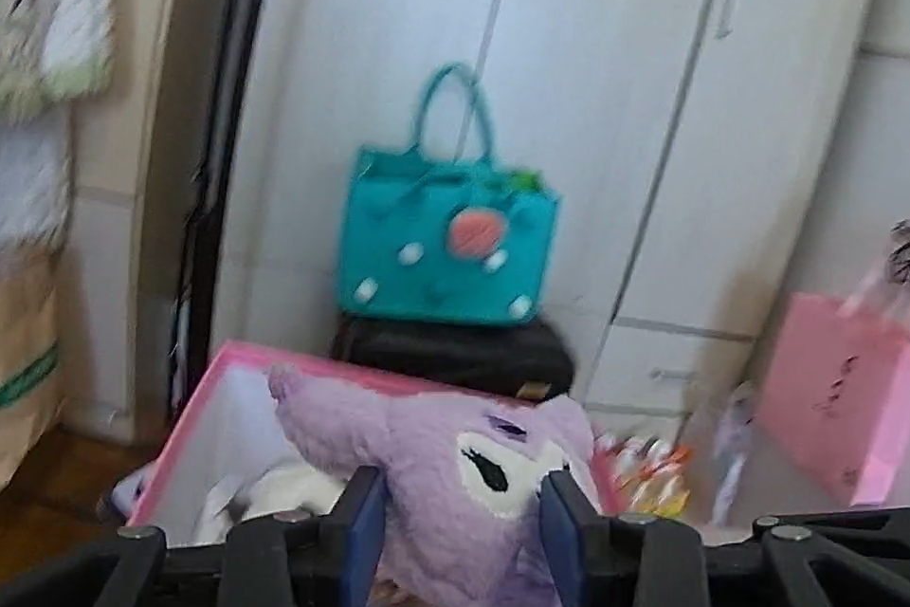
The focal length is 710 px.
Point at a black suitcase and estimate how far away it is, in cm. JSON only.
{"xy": [525, 359], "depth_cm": 102.8}
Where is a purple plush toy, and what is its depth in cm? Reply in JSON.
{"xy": [466, 463], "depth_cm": 15.5}
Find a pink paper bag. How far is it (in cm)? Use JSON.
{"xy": [841, 398], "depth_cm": 99.3}
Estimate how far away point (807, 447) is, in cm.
105.2
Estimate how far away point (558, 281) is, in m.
1.231
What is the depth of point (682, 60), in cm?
108.9
